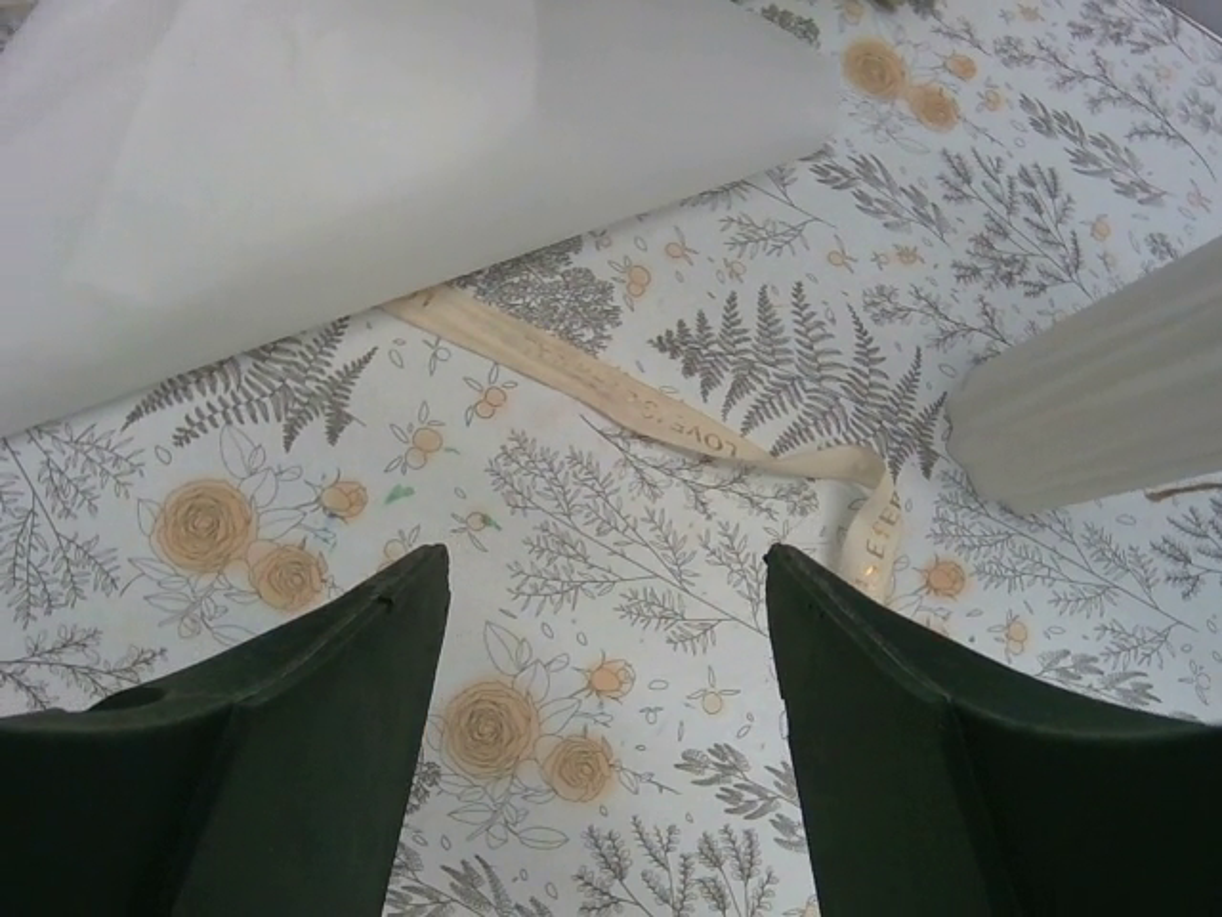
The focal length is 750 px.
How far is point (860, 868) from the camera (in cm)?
9.4
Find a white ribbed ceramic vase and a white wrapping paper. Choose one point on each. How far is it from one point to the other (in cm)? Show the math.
White ribbed ceramic vase: at (1100, 405), depth ≈ 28.9 cm
White wrapping paper: at (235, 172), depth ≈ 28.4 cm
Offset in the image plane ≈ 34.5 cm
Depth offset = 28.9 - 28.4 = 0.5 cm
Total distance = sqrt(offset in the image plane^2 + depth offset^2) = sqrt(34.5^2 + 0.5^2) = 34.5 cm
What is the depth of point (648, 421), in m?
0.35
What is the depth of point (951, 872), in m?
0.07
